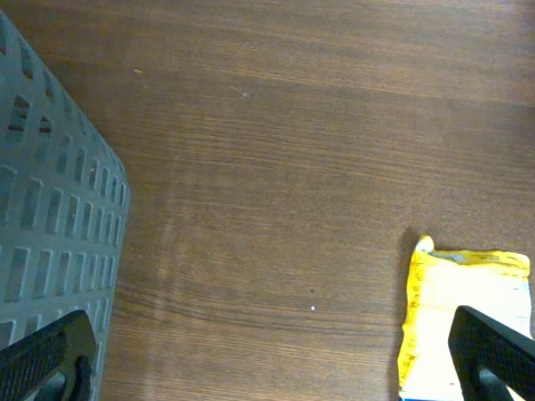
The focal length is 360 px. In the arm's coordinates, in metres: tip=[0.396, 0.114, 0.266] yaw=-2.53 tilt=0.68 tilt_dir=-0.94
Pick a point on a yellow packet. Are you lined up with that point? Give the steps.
Yellow packet: pixel (475, 279)
Where the gripper would land if lowered straight down: (276, 296)
Offset right in the image ≈ 0.191 m
Offset up in the image ≈ 0.018 m
Image right, in the arm's axes = (cos(yaw), sin(yaw)) = (cos(-2.53), sin(-2.53)) = (-0.819, -0.574)
Image up, in the arm's axes = (-sin(yaw), cos(yaw)) = (0.574, -0.819)
Move = offset right · image right + offset up · image up = 0.191 · (-0.819, -0.574) + 0.018 · (0.574, -0.819) = (-0.146, -0.124) m
New position = tip + move = (0.396, 0.114) + (-0.146, -0.124) = (0.250, -0.010) m
Length of the move = √((-0.146)² + (-0.124)²) = 0.192 m
Lined up (within 0.02 m)? 0.192 ≥ 0.02, so no
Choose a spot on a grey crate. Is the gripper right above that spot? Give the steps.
Grey crate: pixel (23, 204)
Where the gripper would land if lowered straight down: (276, 296)
Offset right in the image ≈ -0.136 m
Offset up in the image ≈ 0.053 m
Image right, in the arm's axes = (cos(yaw), sin(yaw)) = (cos(-2.53), sin(-2.53)) = (-0.819, -0.574)
Image up, in the arm's axes = (-sin(yaw), cos(yaw)) = (0.574, -0.819)
Move = offset right · image right + offset up · image up = -0.136 · (-0.819, -0.574) + 0.053 · (0.574, -0.819) = (0.142, 0.035) m
New position = tip + move = (0.396, 0.114) + (0.142, 0.035) = (0.538, 0.149) m
Length of the move = √(0.142² + 0.035²) = 0.146 m
Lined up (within 0.02 m)? 0.146 ≥ 0.02, so no
